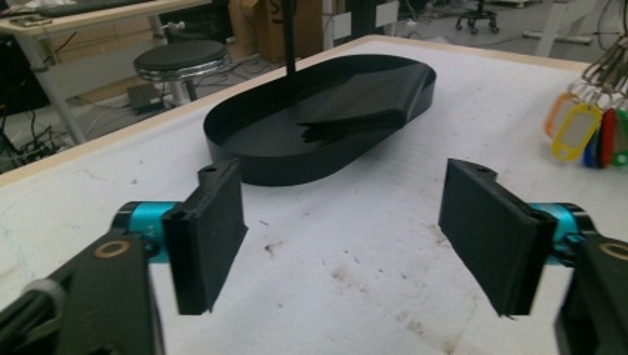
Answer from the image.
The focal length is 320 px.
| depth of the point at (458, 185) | 10 centimeters |
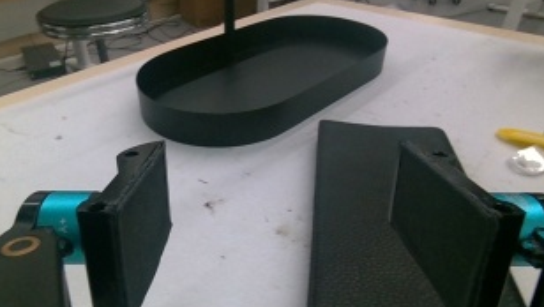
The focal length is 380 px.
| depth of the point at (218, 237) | 22 centimeters |
